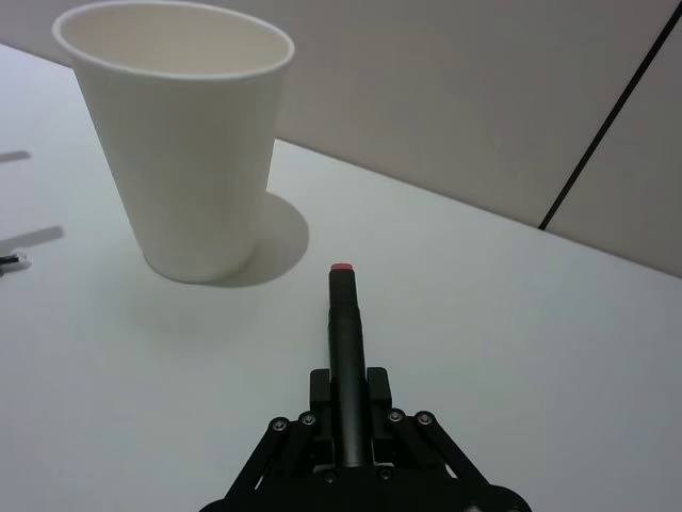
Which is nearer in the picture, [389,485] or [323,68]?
[389,485]

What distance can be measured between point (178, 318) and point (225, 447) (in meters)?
0.071

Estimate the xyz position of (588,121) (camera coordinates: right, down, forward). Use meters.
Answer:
(0.164, -0.089, 0.273)

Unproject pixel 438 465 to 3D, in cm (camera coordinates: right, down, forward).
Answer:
(2.9, 6.1, 12.2)

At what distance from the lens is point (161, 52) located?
212 millimetres

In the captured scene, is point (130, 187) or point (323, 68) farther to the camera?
point (323, 68)

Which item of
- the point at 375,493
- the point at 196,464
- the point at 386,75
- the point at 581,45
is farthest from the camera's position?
the point at 386,75

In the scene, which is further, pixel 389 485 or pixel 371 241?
pixel 371 241

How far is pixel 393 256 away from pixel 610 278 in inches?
5.90

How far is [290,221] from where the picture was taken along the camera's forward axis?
0.283 metres

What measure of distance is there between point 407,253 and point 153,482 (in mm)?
187

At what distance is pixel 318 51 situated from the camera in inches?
12.03

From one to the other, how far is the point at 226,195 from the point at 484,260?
17.4 cm

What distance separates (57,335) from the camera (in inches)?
7.81

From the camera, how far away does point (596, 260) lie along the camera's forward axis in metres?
0.292

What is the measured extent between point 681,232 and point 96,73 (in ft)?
1.210

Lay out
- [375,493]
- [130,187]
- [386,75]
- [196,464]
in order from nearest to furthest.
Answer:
[375,493], [196,464], [130,187], [386,75]

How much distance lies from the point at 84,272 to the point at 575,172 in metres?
0.323

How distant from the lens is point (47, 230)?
240 millimetres

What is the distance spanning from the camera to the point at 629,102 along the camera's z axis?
257mm

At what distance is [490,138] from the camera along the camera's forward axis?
303 mm

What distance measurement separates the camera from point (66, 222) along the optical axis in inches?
9.69

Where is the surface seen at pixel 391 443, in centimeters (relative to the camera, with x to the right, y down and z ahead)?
(1.8, 6.2, 14.0)
